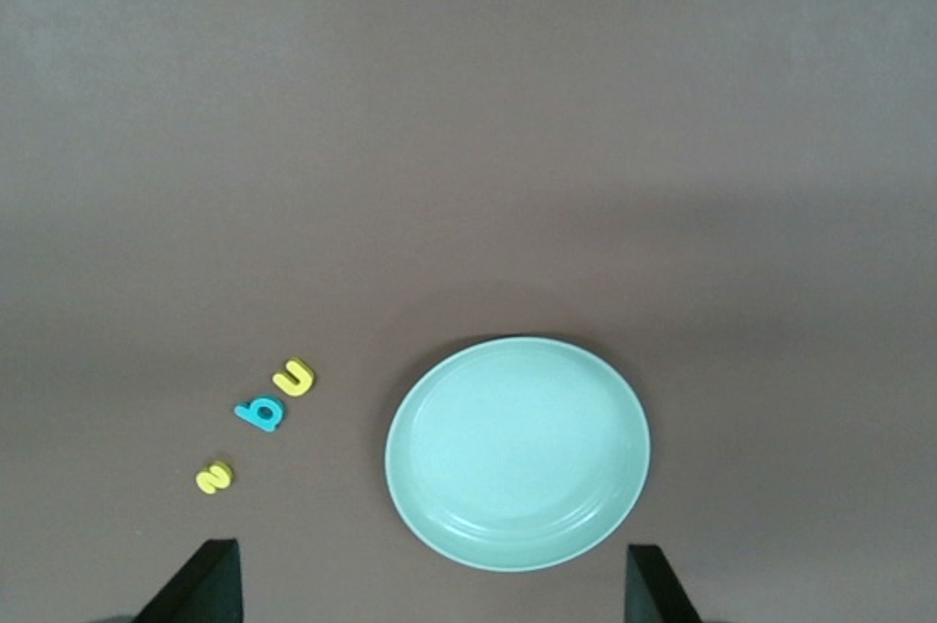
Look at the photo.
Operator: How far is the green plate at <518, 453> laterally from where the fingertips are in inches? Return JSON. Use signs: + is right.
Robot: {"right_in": 1.7}
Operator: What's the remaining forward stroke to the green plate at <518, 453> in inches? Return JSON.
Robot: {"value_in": 13.6}
